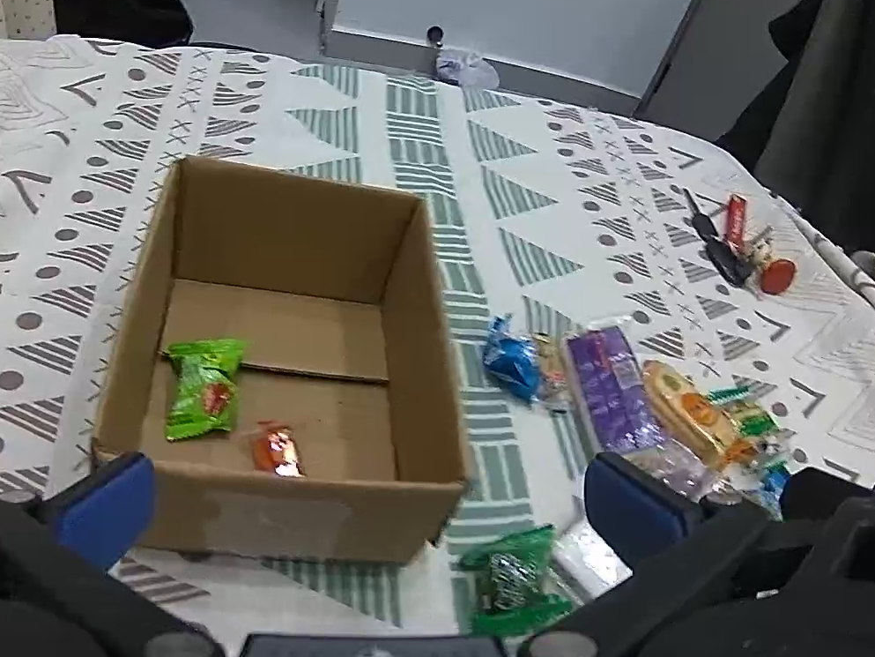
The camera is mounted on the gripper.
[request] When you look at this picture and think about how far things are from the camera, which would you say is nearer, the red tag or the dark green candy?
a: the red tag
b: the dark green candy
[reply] b
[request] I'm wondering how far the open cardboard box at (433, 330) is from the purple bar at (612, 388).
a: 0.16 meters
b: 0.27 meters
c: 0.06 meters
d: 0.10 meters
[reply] a
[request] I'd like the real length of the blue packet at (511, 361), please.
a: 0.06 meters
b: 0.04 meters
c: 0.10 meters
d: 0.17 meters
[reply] a
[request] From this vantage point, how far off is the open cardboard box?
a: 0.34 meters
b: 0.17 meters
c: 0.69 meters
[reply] a
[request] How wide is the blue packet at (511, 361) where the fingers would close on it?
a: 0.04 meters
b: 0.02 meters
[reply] a
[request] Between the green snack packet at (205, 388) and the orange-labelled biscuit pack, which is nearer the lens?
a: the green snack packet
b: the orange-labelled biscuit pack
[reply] a
